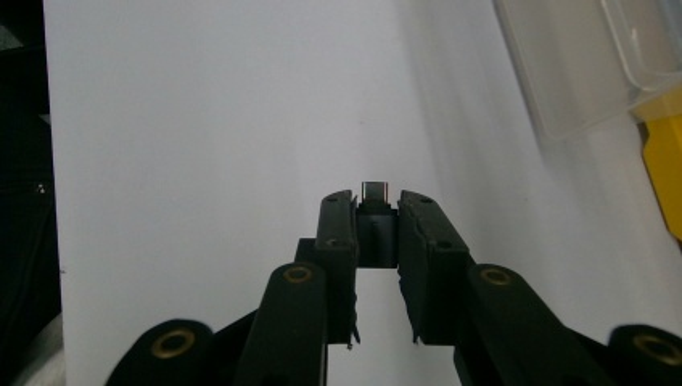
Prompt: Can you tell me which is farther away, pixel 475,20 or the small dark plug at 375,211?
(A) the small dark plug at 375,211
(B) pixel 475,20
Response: B

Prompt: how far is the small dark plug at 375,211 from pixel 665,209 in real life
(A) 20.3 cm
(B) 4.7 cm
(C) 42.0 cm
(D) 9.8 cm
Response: A

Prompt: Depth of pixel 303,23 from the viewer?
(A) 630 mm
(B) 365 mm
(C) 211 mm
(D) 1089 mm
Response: C

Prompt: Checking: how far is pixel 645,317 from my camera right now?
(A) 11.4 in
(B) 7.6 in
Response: B

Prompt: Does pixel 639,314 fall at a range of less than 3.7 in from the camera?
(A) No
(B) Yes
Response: A

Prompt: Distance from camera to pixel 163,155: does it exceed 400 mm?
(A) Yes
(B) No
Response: B

